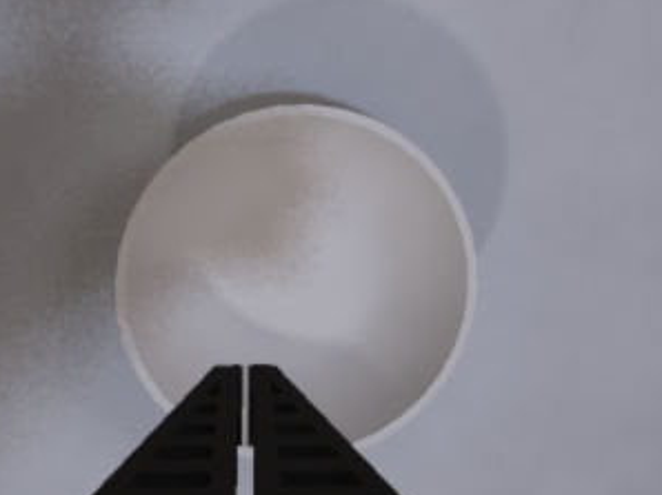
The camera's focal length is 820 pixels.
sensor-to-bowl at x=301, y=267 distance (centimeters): 27.7
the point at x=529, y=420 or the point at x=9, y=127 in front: point at x=9, y=127
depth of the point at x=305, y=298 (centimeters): 27.9
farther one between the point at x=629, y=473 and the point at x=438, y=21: point at x=629, y=473
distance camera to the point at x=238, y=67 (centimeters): 26.5
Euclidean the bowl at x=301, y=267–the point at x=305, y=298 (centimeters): 1.1
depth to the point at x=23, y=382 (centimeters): 27.0
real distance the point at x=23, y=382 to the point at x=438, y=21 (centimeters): 18.5
